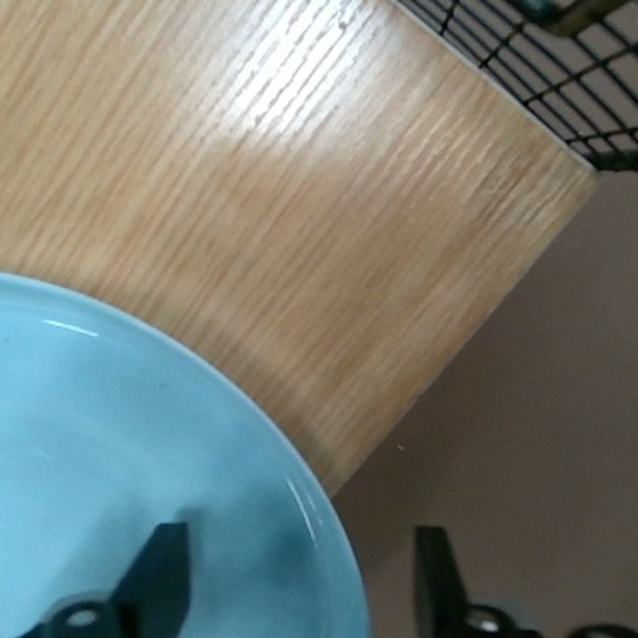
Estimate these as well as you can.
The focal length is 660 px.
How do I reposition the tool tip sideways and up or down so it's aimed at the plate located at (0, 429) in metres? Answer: Left 0.075 m, up 0.033 m
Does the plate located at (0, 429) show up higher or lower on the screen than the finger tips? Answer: Higher
